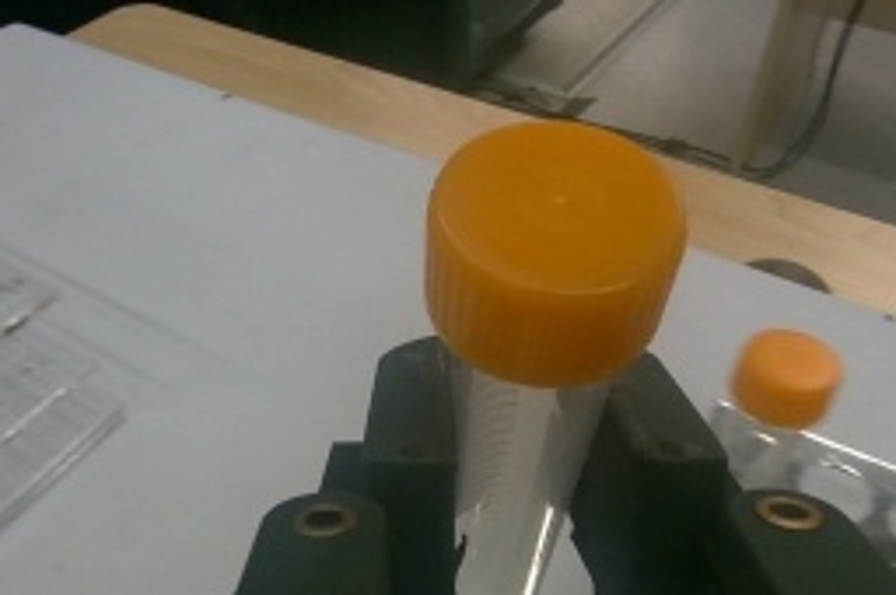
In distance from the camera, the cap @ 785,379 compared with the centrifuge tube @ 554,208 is farther.
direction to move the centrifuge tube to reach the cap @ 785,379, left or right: right
